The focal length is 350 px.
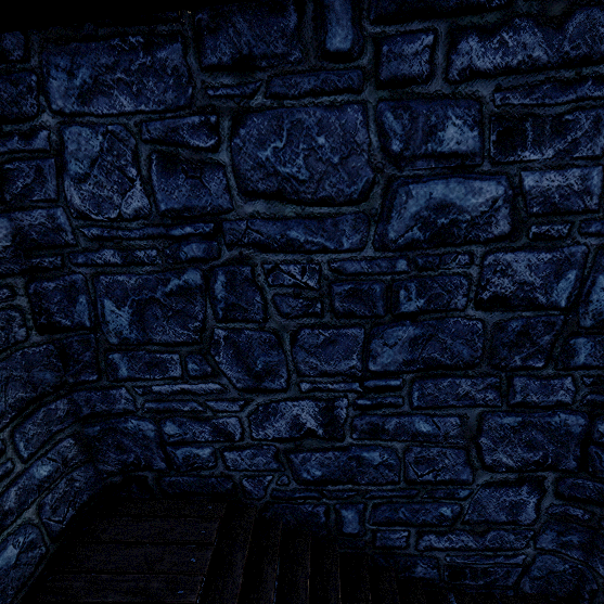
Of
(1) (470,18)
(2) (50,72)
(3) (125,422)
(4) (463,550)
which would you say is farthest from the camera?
(4) (463,550)

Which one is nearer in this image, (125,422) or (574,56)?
(574,56)

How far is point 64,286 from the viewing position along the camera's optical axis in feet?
11.3

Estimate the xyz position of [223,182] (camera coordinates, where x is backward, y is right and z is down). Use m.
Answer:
(-3.09, -0.69, -1.04)

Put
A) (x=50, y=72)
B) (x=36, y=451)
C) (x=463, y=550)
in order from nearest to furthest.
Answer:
(x=50, y=72) < (x=36, y=451) < (x=463, y=550)

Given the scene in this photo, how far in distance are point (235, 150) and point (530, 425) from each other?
4.01m

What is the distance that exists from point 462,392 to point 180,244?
3183 mm

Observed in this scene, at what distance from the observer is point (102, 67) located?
287 centimetres

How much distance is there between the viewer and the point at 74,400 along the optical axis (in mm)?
3754

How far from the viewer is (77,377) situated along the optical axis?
146 inches

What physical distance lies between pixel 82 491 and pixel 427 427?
4.01 meters

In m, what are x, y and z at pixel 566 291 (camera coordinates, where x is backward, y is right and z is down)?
(-3.21, 2.40, -0.09)

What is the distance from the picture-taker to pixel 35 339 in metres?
3.38

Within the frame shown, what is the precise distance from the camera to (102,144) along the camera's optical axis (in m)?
3.05

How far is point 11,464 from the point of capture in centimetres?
308

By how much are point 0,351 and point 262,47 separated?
3438 millimetres

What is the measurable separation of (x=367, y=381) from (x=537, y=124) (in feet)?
8.63

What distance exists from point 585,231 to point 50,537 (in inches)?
232

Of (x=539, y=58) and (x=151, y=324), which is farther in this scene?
(x=151, y=324)

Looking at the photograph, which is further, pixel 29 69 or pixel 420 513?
pixel 420 513

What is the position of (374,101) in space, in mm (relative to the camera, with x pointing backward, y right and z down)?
(-2842, 574, -1584)

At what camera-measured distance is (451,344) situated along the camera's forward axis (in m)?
3.43

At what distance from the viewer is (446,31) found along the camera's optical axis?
8.81 ft
